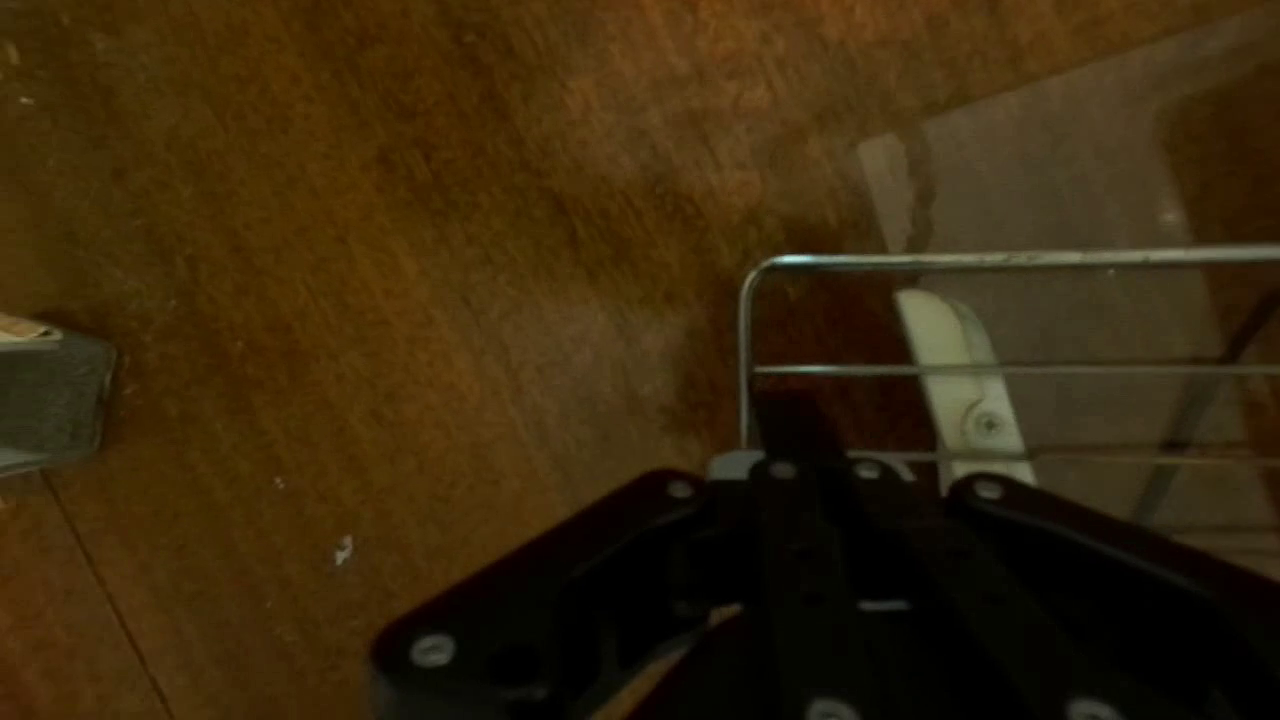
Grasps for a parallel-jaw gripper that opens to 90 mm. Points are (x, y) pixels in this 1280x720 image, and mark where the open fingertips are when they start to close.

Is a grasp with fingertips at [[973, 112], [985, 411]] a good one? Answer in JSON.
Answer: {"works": false, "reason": "finger_hits_object"}

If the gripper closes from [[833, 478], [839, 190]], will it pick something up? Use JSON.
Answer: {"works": false, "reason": "slips"}

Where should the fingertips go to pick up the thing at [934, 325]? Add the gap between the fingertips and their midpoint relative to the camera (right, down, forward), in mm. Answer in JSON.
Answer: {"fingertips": [[856, 388], [1010, 343]], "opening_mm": 42, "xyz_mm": [78, 1, 200]}

